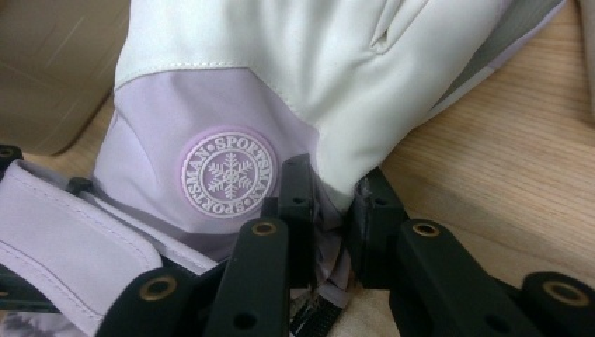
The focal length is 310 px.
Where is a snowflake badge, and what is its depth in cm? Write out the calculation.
Position in the image: (228, 169)
Edge pixels: (183, 174), (274, 174)
Span in pixels = 274 - 183 = 91 px
Actual span ≈ 2.7 cm
Depth = focal length · actual span / span in pixels = 310 · 2.7 / 91 = 9.2 cm
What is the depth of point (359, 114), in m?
0.088
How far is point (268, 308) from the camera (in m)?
0.049
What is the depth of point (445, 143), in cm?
11.9
